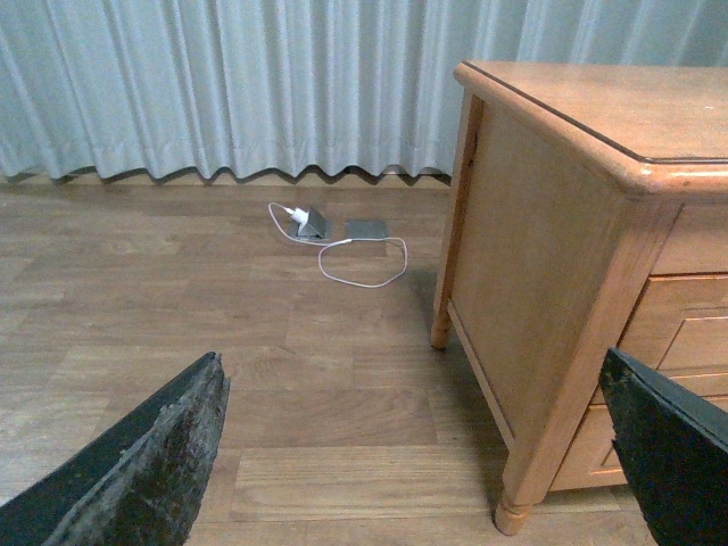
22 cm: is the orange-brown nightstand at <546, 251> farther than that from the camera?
yes
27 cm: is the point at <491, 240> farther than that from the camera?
yes
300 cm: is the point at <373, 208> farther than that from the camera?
no
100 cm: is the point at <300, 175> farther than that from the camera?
yes
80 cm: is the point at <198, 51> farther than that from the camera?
yes
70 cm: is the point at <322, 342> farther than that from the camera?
yes
